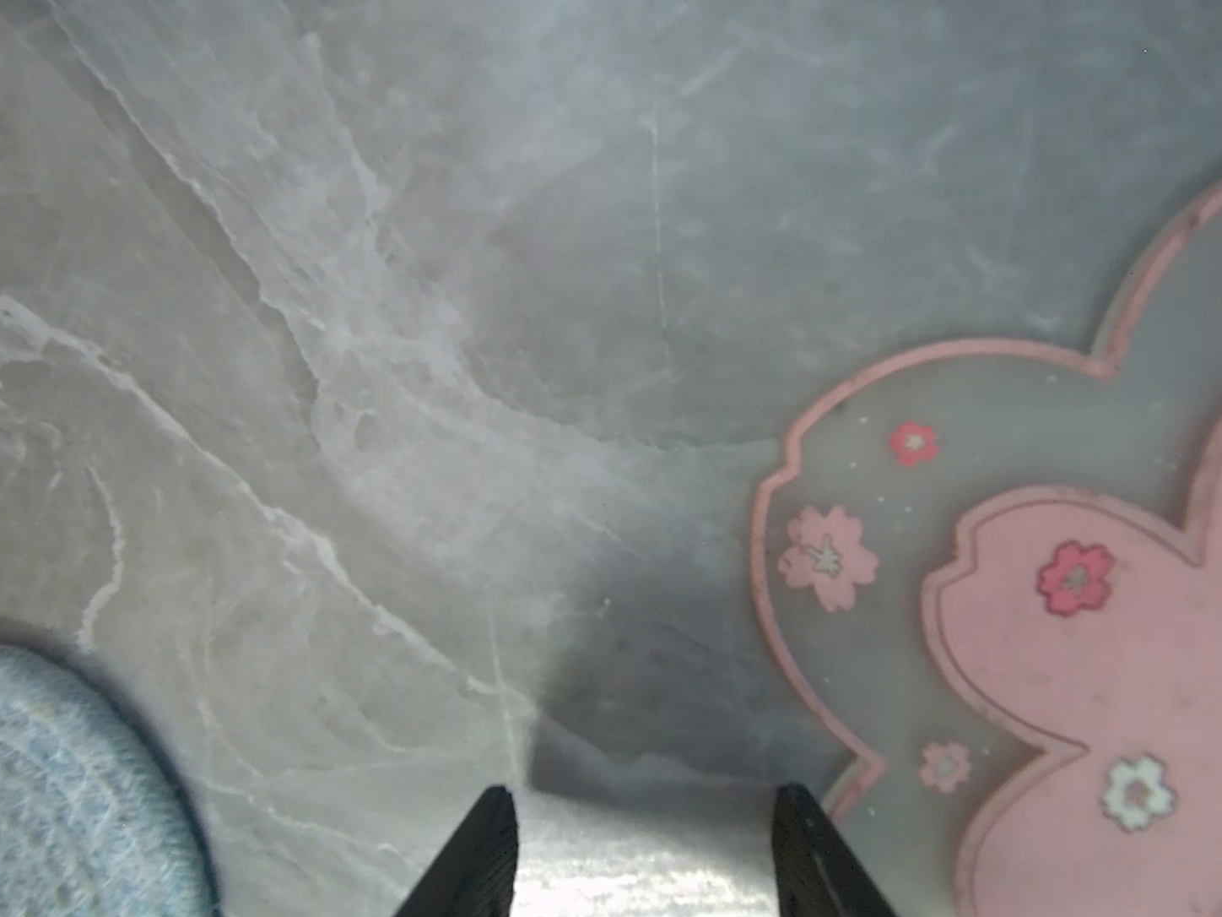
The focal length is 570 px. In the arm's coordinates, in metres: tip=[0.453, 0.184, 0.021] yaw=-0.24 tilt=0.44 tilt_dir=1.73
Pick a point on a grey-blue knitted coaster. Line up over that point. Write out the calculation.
Grey-blue knitted coaster: at (29, 863)
Going straight down, the gripper lands at: (640, 798)
Offset right in the image ≈ -0.126 m
Offset up in the image ≈ -0.022 m
Image right, in the arm's axes = (cos(yaw), sin(yaw)) = (cos(-0.24), sin(-0.24)) = (0.971, -0.238)
Image up, in the arm's axes = (-sin(yaw), cos(yaw)) = (0.238, 0.971)
Move = offset right × image right + offset up × image up = -0.126 × (0.971, -0.238) + (-0.022) × (0.238, 0.971) = (-0.128, 0.009) m
New position = tip + move = (0.453, 0.184) + (-0.128, 0.009) = (0.325, 0.193) m
Distance to move = √((-0.128)² + 0.009²) = 0.128 m
Lined up before the move (within 0.02 m)? 0.128 ≥ 0.02, so no
